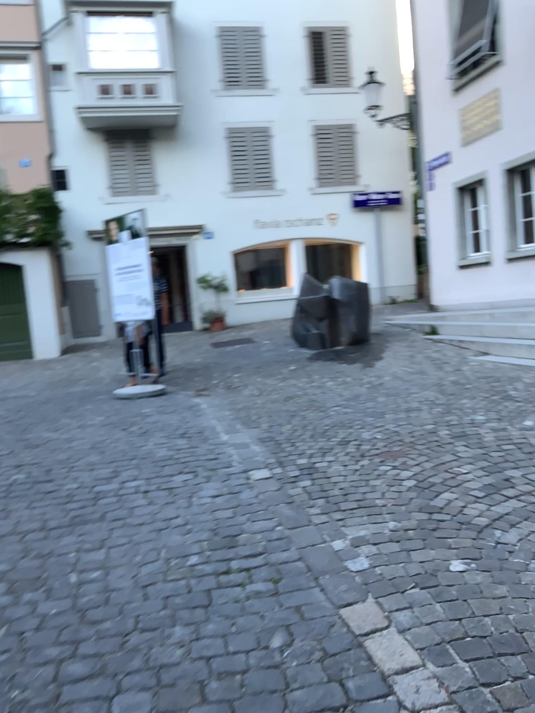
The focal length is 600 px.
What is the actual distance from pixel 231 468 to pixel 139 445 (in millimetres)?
1087

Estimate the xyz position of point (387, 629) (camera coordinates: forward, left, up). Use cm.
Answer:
(213, -43, -100)

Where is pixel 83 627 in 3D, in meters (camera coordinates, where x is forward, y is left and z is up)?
(2.34, 0.71, -1.09)

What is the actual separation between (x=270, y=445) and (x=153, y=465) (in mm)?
893

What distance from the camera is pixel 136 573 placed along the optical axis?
108 inches

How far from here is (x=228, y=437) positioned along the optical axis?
4965 millimetres

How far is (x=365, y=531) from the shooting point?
2.92 metres

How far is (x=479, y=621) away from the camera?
212cm

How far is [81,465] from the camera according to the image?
14.7 feet

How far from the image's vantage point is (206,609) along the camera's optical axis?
239 centimetres

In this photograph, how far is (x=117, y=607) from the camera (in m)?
2.47

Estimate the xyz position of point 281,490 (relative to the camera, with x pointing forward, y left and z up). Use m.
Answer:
(3.64, -0.09, -0.86)

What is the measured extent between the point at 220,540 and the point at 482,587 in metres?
1.28

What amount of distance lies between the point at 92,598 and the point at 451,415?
3.15 metres

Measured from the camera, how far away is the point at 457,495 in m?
3.19

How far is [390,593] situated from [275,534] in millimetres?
800

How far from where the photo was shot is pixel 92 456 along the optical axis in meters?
4.67
